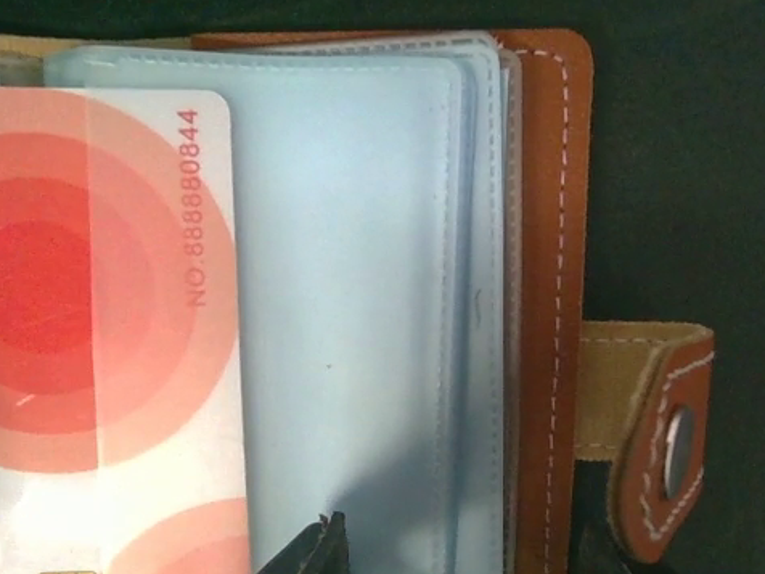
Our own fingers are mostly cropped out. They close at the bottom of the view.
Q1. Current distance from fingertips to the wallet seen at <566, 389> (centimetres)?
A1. 3.0 cm

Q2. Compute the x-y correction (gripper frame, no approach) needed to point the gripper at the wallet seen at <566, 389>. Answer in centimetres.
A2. right by 1.4 cm and up by 2.6 cm

